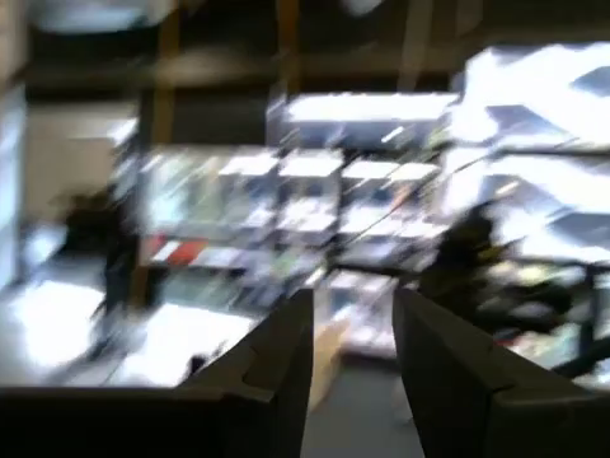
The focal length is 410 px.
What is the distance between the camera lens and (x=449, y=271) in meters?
0.576

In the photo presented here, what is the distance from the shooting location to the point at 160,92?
146.75 inches

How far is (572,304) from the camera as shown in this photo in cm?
104.9

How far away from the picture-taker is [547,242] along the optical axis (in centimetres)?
302.5

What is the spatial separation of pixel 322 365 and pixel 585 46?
339.5 cm

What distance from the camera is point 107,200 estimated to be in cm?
261.7

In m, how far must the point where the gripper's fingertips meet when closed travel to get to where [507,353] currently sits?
0.046

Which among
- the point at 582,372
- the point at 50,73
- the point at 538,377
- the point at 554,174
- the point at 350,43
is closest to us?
the point at 538,377

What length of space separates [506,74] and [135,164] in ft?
10.531

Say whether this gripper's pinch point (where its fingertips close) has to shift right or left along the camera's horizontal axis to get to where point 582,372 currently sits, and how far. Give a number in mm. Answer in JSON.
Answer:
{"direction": "right", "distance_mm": 437}

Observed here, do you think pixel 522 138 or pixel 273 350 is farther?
pixel 522 138

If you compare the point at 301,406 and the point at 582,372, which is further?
the point at 582,372

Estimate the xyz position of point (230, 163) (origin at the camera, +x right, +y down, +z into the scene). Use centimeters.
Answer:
(-63.8, -56.2, 356.4)

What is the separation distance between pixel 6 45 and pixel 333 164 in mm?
3182

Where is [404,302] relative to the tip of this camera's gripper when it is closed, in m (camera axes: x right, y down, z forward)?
(0.011, -0.003, -0.013)

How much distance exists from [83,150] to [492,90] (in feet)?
11.671

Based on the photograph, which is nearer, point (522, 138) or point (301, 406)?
point (301, 406)

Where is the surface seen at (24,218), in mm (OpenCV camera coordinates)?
(-2670, -102, 3946)

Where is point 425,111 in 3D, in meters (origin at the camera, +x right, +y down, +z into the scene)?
(0.928, -0.907, 3.159)

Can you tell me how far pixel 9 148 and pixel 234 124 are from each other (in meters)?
2.155

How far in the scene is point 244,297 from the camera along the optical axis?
311.4 cm

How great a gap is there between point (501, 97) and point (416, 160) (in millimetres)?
787

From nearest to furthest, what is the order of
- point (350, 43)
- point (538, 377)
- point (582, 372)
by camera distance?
point (538, 377), point (582, 372), point (350, 43)

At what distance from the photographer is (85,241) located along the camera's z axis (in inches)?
100.85

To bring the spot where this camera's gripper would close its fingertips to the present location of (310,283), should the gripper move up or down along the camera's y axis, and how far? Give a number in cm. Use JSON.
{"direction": "down", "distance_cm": 30.3}

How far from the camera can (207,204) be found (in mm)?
3623

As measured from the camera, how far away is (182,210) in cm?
369.4
